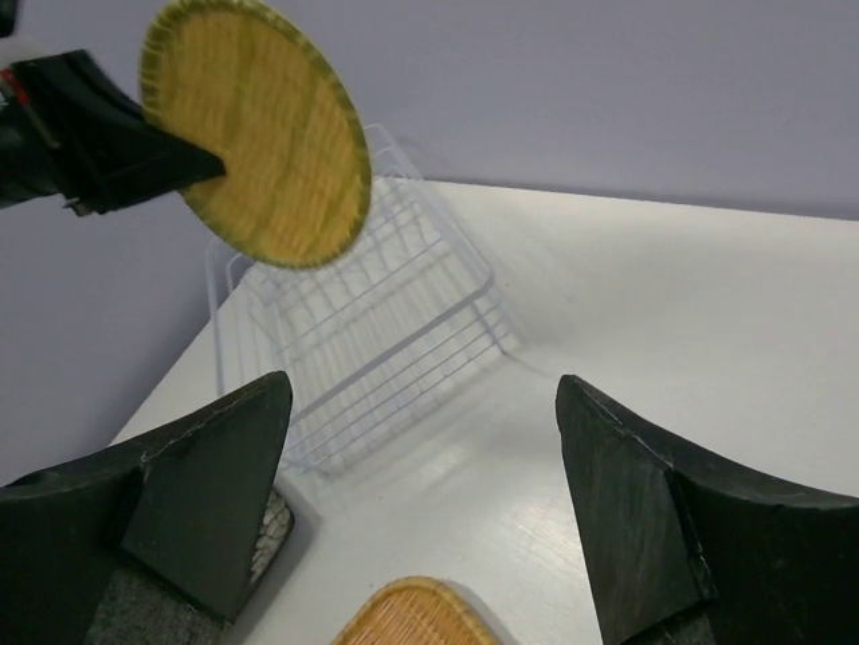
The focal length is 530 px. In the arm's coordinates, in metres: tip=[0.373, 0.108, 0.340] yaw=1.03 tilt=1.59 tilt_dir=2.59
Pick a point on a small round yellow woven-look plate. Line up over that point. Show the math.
Small round yellow woven-look plate: pixel (234, 81)
Going straight down, the gripper lands at: (637, 617)
Offset right in the picture ≈ -0.122 m
Offset up in the picture ≈ 0.237 m
Picture right, in the arm's axes = (cos(yaw), sin(yaw)) = (cos(1.03), sin(1.03)) = (0.515, 0.857)
Picture up, in the arm's axes = (-sin(yaw), cos(yaw)) = (-0.857, 0.515)
Move = offset right * picture right + offset up * picture up = -0.122 * (0.515, 0.857) + 0.237 * (-0.857, 0.515) = (-0.266, 0.018) m
New position = tip + move = (0.373, 0.108) + (-0.266, 0.018) = (0.107, 0.126) m
Distance to move = sqrt((-0.266)^2 + 0.018^2) = 0.267 m
Lined up already (within 0.02 m)? 0.267 >= 0.02, so no
